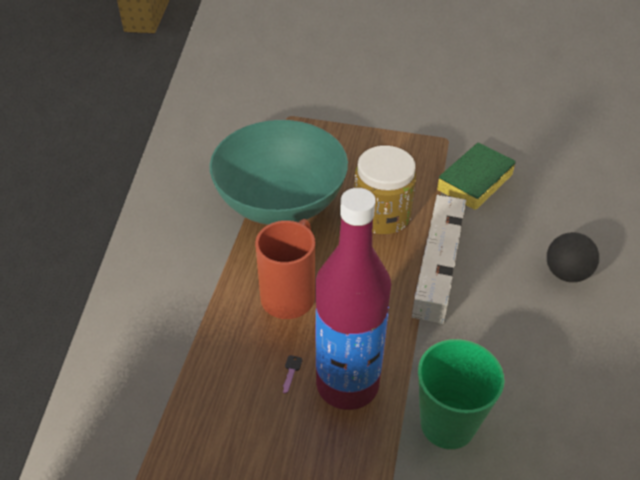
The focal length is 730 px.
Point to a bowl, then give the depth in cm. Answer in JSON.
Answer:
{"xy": [278, 170], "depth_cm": 111.0}

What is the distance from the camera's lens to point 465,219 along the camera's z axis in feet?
3.461

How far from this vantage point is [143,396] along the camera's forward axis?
85.5 cm

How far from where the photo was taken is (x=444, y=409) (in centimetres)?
73.2

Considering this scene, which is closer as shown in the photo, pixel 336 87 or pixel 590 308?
pixel 590 308

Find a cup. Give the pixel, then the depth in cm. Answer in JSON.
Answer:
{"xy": [457, 387], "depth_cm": 82.9}

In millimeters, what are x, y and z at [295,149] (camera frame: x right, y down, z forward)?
(-37, -138, 1107)

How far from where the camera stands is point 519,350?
2.954ft

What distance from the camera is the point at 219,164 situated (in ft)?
3.454

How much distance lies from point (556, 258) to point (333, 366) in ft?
1.147

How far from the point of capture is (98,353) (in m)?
0.896

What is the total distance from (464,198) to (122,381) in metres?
0.539

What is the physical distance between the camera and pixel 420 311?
3.017 feet

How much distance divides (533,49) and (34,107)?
1.546 meters

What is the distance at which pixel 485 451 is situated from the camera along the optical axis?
2.654 feet

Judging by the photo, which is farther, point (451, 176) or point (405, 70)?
point (405, 70)

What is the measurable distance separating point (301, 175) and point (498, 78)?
0.437 m

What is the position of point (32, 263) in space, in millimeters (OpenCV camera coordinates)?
(-711, 58, 1802)

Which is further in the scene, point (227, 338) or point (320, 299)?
point (227, 338)
